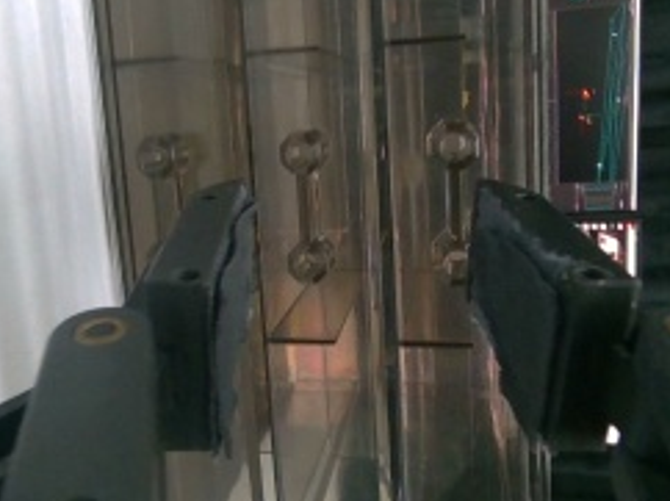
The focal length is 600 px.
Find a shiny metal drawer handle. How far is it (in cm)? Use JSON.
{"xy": [303, 145], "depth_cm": 13.5}
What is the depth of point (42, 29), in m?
0.130
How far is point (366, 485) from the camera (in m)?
0.147
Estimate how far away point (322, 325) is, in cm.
14.1
